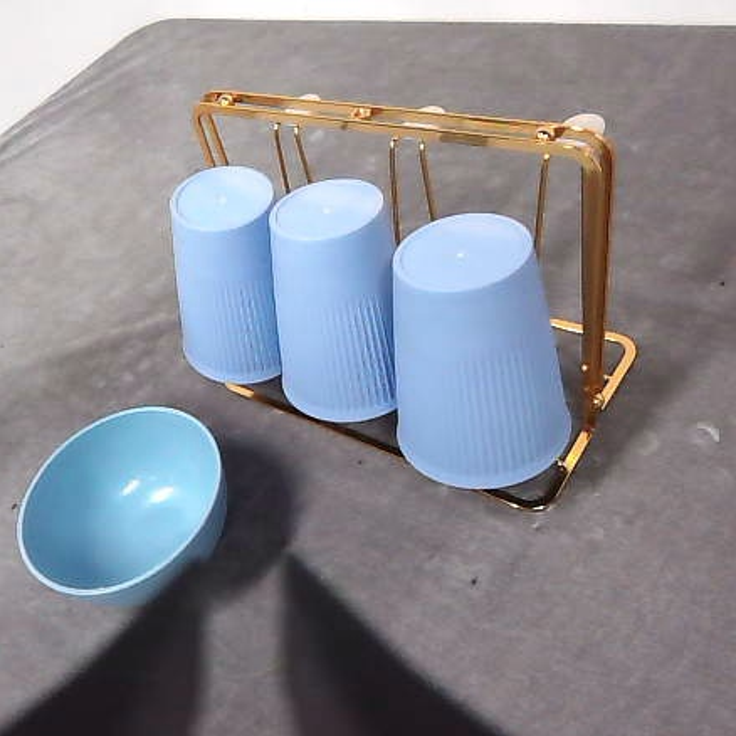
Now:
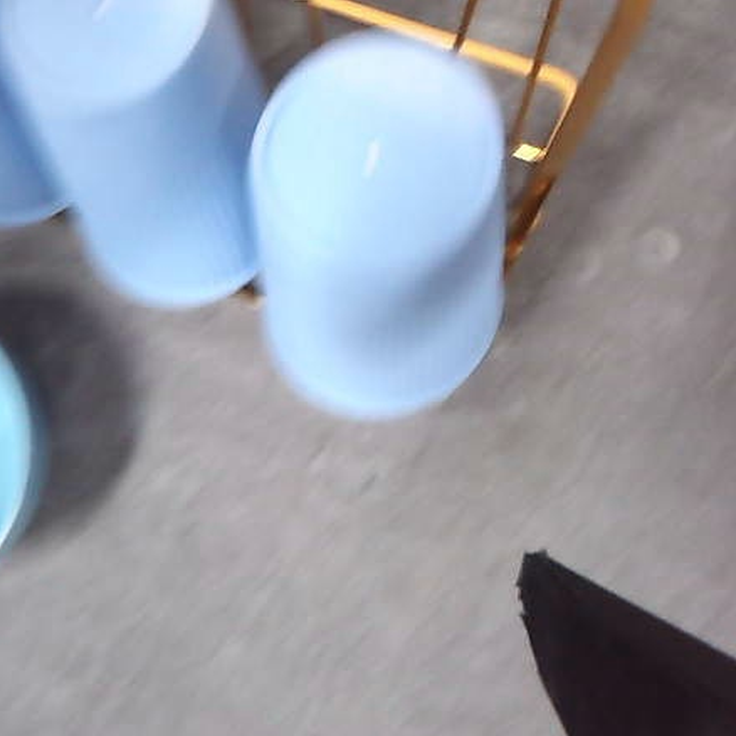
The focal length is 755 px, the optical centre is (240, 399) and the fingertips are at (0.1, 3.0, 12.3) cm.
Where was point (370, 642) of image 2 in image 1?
[472, 703]
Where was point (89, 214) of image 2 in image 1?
[289, 349]
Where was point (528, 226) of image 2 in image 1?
[597, 416]
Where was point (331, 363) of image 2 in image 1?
[443, 432]
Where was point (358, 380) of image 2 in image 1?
[462, 452]
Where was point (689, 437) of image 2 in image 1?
out of view
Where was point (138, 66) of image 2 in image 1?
[337, 231]
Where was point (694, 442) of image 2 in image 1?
out of view
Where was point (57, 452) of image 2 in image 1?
[229, 543]
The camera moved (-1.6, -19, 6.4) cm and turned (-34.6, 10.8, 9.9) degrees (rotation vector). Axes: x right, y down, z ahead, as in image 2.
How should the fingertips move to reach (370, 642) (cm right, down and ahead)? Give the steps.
Match in image 1: (472, 703)
Lens distortion: small
With the camera's turn undone = (472, 703) rotated by (34.6, -10.8, -9.9) degrees = (320, 199)
Parallax in y = 199 - 642 = -443 px
Pixels from centre = 199 - 399 = -200 px
Depth = (focal length · move down - pixels from centre · move ahead) / parallax = (755 · (-19) - (-200) · 6.4) / (-443) = (-14345 - (-1280)) / (-443) = -13065 / (-443) = 29.5 cm
Right of the camera = (x - centre x) · depth / focal length = (370 - 240) · 29.5 / 755 = 5.1 cm
Down from the camera = (y - centre y) · depth / focal length = (642 - 399) · 29.5 / 755 = 9.5 cm
Offset = (right, down, depth) - fingertips = (5.1, 9.5, 29.5) - (0.1, 3.0, 12.3) = (5.0, 6.5, 17.2) cm
If I closed now, would that point be between the fingertips? no
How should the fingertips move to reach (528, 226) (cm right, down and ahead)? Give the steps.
Match in image 1: (597, 416)
Lens distortion: small
With the camera's turn undone = (597, 416) rotated by (34.6, -10.8, -9.9) degrees = (442, -142)
Parallax in y = -142 - 226 = -368 px
Pixels from centre = -142 - 399 = -541 px
Depth = (focal length · move down - pixels from centre · move ahead) / parallax = (755 · (-19) - (-541) · 6.4) / (-368) = (-14345 - (-3462.4)) / (-368) = -10882.6 / (-368) = 29.6 cm
Right of the camera = (x - centre x) · depth / focal length = (528 - 240) · 29.6 / 755 = 11.3 cm
Down from the camera = (y - centre y) · depth / focal length = (226 - 399) · 29.6 / 755 = -6.8 cm
Offset = (right, down, depth) - fingertips = (11.3, -6.8, 29.6) - (0.1, 3.0, 12.3) = (11.2, -9.8, 17.3) cm
If I closed now, would that point be between the fingertips? no
